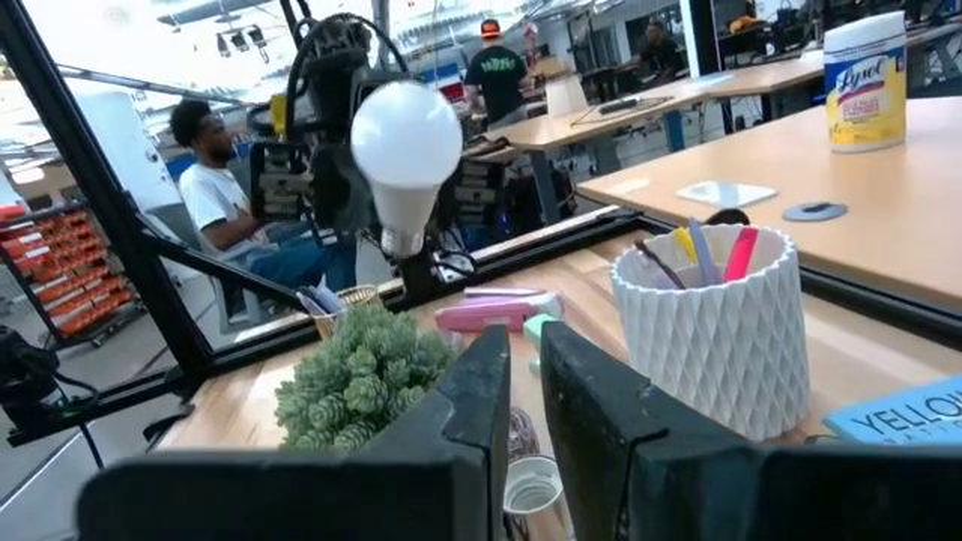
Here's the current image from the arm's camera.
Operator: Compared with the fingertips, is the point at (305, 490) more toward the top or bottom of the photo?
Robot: Bottom.
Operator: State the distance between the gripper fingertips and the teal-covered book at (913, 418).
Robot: 282 millimeters.
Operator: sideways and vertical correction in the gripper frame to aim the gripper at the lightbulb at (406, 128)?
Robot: Left 49 millimeters, up 35 millimeters.
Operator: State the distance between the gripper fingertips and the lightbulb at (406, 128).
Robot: 173 millimeters.
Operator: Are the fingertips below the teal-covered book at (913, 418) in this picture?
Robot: No.
